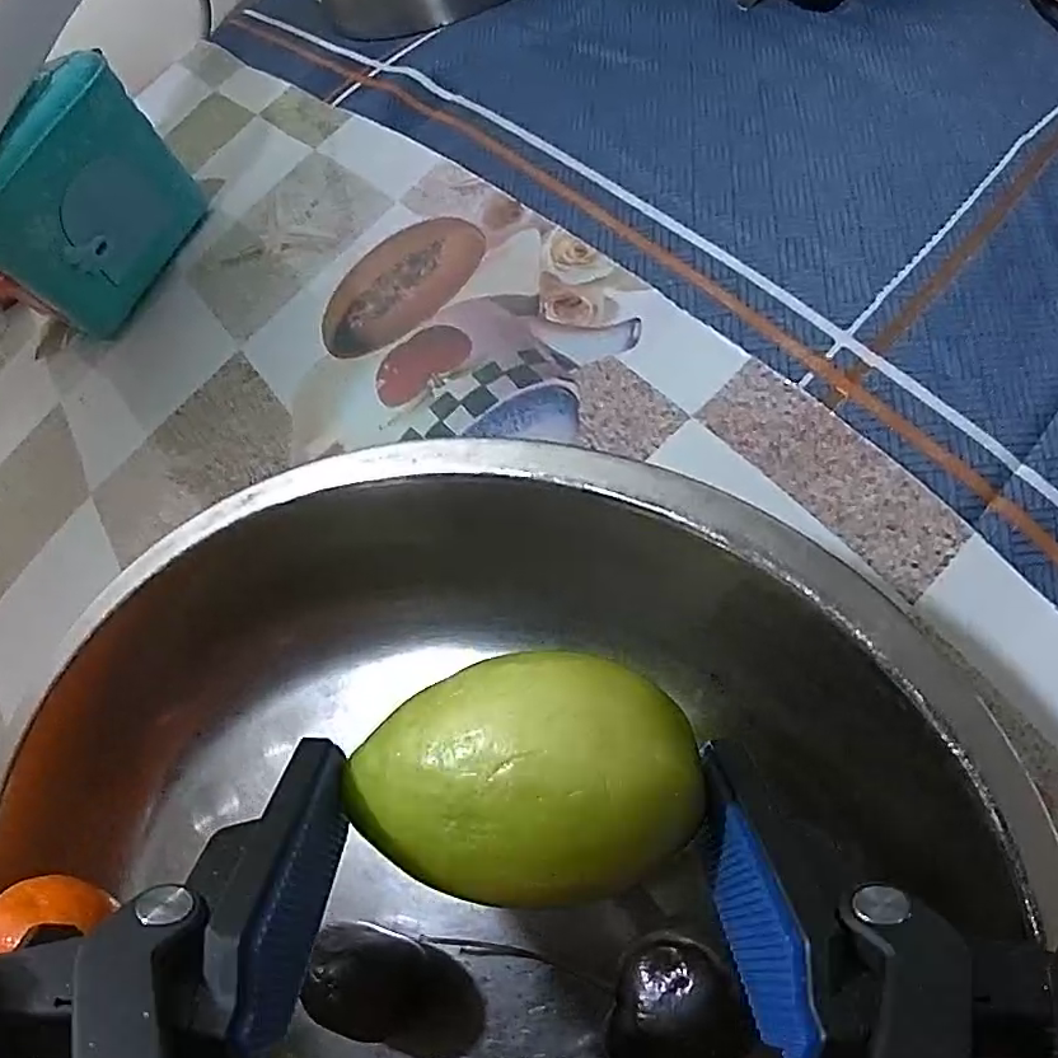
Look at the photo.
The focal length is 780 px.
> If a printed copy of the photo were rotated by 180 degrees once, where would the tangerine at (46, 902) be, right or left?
Right.
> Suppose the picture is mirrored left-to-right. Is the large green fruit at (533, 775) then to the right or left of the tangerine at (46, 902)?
Left.
